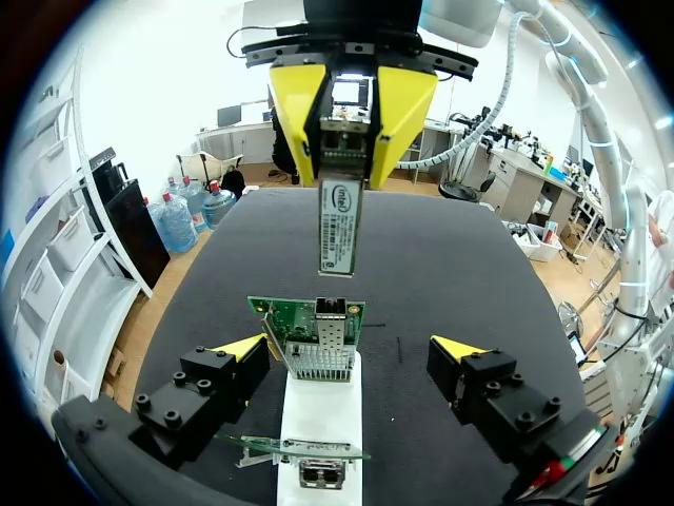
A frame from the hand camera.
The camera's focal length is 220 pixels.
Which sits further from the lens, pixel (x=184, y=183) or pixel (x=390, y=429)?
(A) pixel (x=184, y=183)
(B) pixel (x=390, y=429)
(A) pixel (x=184, y=183)
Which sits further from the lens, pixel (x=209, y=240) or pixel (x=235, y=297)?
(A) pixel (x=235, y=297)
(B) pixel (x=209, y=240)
(B) pixel (x=209, y=240)
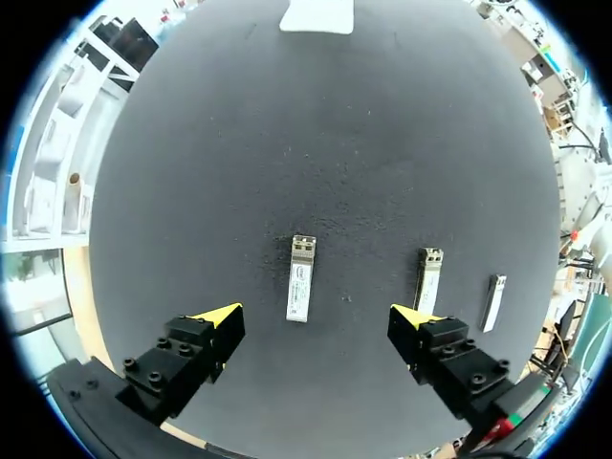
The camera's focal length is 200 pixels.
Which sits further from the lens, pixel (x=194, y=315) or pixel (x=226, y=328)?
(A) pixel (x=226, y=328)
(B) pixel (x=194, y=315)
(B) pixel (x=194, y=315)
